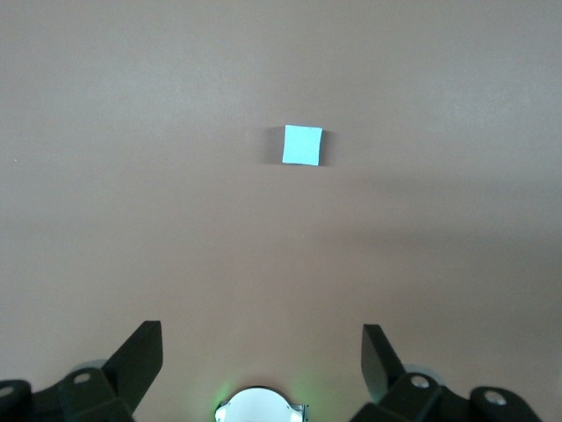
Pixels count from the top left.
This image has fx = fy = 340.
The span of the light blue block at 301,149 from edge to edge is 5.6 cm.
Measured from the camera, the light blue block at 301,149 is 54.4 cm away.
